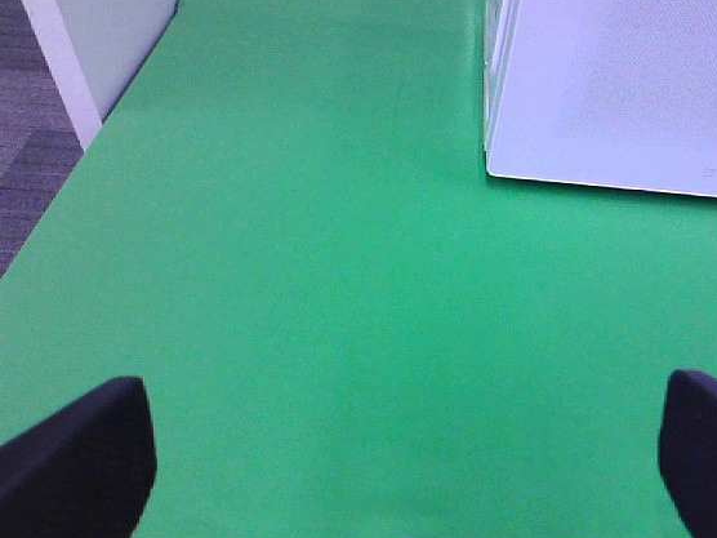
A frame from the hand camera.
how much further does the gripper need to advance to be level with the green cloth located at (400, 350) Looks like 286 mm.
